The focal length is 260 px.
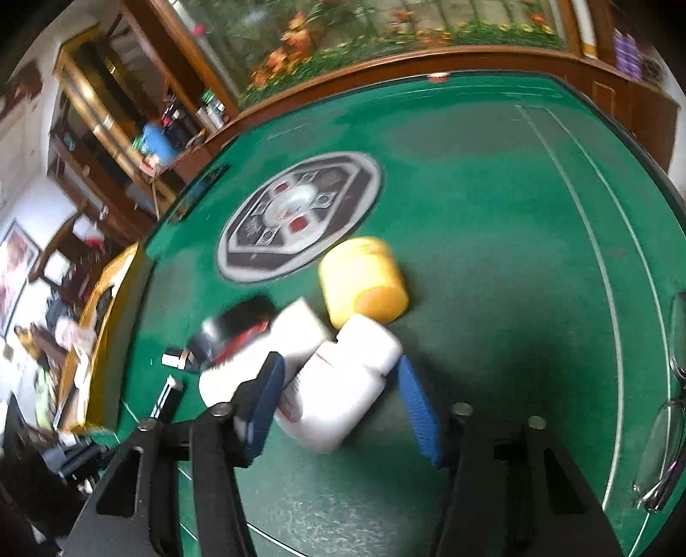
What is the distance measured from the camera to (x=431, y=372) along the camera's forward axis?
0.120 meters

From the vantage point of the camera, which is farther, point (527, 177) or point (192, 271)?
point (192, 271)

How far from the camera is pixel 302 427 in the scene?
0.099 m

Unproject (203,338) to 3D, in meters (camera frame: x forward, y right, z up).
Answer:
(0.121, -0.071, -0.026)

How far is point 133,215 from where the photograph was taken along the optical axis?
2.624 metres

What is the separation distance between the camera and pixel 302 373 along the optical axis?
11.1 centimetres

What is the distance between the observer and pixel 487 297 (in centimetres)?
12.8

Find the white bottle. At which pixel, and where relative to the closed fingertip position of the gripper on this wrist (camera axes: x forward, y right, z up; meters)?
(339, 386), offset (-0.026, -0.002, -0.004)

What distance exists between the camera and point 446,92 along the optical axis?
311 millimetres

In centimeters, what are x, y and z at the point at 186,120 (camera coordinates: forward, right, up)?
(126.3, -103.1, 111.4)

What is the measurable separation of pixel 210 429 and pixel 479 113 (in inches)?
14.81

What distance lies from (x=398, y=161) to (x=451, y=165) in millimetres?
54

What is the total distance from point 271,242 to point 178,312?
128 mm

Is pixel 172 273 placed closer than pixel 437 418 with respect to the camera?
No

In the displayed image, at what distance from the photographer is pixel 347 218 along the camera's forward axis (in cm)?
20.9

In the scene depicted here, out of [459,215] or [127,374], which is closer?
[459,215]

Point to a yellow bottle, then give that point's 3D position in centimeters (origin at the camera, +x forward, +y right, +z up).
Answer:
(365, 281), at (12.1, 1.1, 0.3)

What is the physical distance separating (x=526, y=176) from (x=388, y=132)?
182mm

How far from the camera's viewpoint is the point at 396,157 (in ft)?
0.782
